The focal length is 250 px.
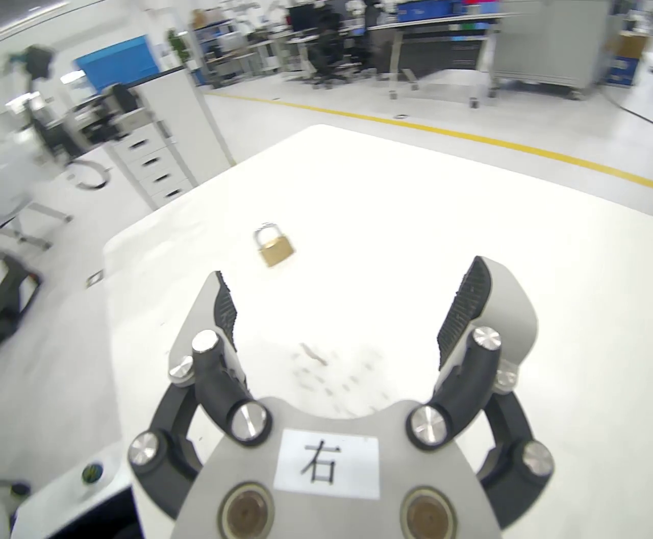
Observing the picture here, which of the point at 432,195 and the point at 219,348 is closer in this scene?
the point at 219,348

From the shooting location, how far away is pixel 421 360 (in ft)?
0.69

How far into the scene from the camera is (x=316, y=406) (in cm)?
20.5

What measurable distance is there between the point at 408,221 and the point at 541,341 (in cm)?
19.5

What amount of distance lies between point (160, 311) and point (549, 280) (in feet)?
1.54

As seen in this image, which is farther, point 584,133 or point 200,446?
point 584,133

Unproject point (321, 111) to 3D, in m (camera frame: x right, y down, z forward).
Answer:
(-0.101, -1.906, 3.150)

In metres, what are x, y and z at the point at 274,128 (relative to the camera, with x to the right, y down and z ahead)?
(-0.693, -1.619, 3.033)

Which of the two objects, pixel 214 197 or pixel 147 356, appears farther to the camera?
pixel 214 197

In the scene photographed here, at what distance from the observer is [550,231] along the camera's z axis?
0.882 feet

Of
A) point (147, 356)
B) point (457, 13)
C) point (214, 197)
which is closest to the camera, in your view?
point (147, 356)

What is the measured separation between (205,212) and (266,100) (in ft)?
14.80

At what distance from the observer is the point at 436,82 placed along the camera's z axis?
2939mm

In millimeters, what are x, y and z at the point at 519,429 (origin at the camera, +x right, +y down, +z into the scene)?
(54, 50, 66)

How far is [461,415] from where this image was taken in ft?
0.20

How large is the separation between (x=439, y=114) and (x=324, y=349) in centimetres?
270.6

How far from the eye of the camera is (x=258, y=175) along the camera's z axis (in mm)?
549

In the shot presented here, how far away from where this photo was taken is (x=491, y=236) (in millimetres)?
284

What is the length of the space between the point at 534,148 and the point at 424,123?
95.5cm

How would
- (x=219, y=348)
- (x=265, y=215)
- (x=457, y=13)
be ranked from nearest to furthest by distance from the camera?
(x=219, y=348) < (x=265, y=215) < (x=457, y=13)

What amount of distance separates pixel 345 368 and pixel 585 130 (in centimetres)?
250.0

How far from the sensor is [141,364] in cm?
28.1

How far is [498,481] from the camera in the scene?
0.06 m
